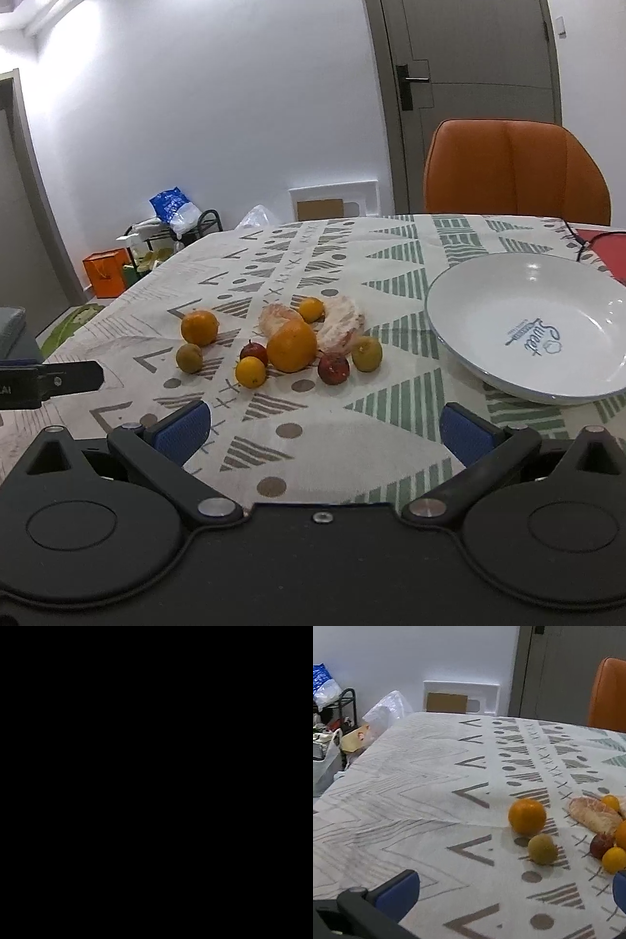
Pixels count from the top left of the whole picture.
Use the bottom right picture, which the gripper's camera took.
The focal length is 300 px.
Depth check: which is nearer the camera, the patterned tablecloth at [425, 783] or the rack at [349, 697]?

the patterned tablecloth

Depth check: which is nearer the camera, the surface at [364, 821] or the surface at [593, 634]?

the surface at [364, 821]

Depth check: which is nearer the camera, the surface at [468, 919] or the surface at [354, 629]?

the surface at [468, 919]

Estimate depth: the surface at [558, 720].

178 centimetres

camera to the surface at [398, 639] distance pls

161 centimetres

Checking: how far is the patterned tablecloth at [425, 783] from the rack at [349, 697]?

165 centimetres

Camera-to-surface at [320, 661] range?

168 centimetres

